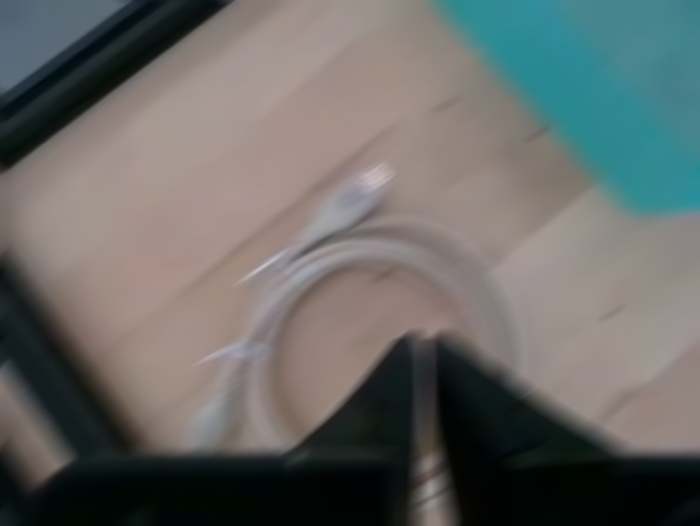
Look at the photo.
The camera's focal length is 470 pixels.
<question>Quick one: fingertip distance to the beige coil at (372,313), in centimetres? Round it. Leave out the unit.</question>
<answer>13</answer>
